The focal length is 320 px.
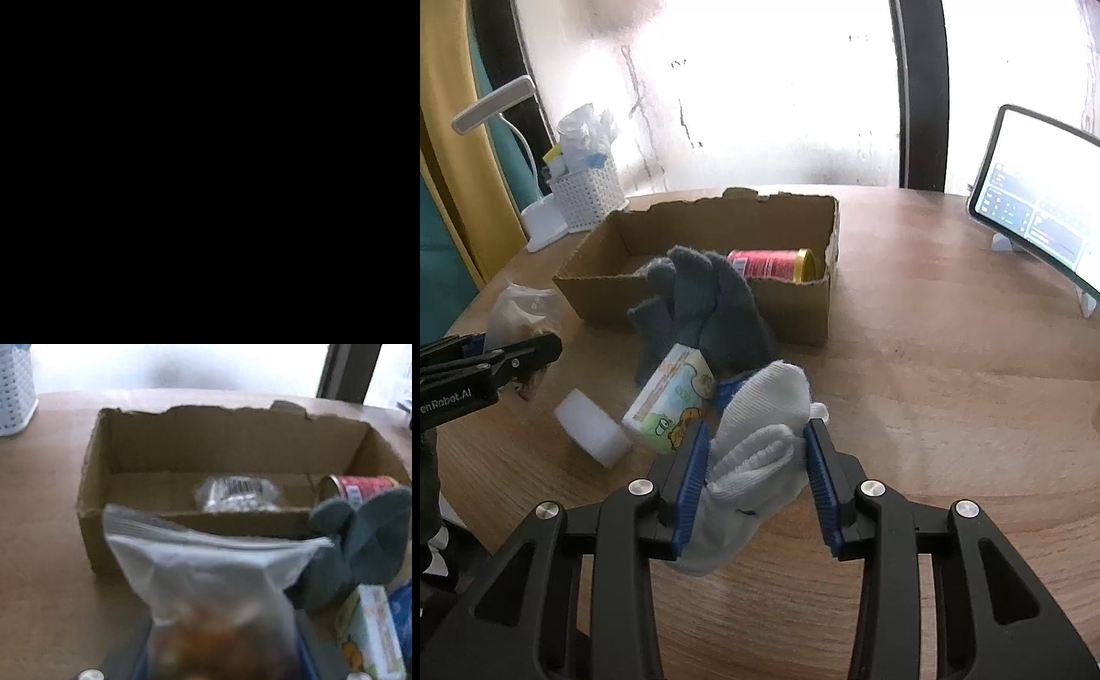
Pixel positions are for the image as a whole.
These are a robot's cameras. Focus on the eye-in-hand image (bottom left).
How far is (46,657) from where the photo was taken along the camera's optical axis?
0.549ft

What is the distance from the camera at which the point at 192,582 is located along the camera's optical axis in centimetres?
8.8

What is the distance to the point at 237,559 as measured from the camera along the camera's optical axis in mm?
87

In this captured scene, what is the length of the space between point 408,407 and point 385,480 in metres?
0.33

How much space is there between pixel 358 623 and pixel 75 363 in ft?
1.90

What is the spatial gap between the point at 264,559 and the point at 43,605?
0.17m

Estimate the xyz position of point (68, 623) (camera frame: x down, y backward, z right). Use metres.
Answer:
(0.070, -0.186, -0.089)

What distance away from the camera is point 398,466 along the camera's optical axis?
0.24 meters

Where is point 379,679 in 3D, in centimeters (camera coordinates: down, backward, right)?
(8.4, -13.1, 8.8)

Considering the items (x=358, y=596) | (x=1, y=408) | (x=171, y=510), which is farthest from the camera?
(x=1, y=408)

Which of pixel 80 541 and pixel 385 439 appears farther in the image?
pixel 385 439

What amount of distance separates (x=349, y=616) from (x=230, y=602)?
0.12 m

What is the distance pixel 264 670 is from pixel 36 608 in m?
0.17

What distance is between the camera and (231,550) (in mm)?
91

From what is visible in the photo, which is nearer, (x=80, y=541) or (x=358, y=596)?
(x=358, y=596)

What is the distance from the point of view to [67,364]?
0.51m

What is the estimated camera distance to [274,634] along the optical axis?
8.9cm

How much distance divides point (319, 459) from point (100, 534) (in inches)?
8.72

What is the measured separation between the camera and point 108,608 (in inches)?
7.77

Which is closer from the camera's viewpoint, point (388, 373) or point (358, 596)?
point (358, 596)

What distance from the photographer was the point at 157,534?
0.10m

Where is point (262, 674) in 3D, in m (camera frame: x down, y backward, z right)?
(0.047, -0.086, 0.016)

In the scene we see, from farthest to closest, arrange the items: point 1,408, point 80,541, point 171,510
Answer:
point 1,408
point 171,510
point 80,541
